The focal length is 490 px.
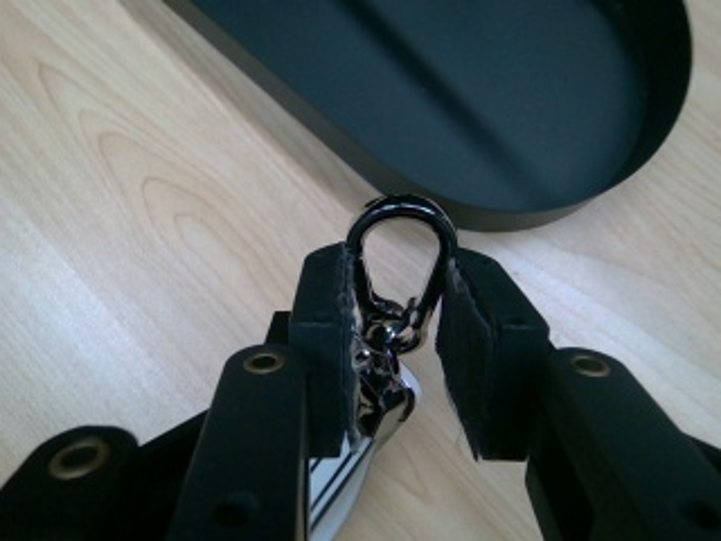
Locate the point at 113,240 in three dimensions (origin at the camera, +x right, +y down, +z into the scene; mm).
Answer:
(-103, -13, 203)

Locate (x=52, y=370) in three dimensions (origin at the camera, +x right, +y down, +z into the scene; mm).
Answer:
(-122, 40, 192)

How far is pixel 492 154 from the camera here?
0.216 m

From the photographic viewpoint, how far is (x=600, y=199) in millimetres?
216

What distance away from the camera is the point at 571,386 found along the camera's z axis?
0.066 metres

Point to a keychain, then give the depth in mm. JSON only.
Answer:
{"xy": [399, 253], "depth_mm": 207}

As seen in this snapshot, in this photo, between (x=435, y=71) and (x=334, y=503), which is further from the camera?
(x=435, y=71)

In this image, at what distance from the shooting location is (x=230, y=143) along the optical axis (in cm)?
21.3

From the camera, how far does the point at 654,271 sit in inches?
8.28

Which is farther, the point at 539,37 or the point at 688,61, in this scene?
the point at 539,37

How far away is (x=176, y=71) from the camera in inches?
8.63

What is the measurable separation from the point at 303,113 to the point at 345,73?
3.5 centimetres

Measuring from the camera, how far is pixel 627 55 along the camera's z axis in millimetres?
225

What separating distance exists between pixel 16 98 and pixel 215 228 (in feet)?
0.355

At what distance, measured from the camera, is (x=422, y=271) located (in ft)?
0.676

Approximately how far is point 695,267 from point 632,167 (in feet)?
0.178

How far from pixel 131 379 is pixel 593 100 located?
9.16 inches

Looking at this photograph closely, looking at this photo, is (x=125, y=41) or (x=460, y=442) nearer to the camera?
(x=460, y=442)
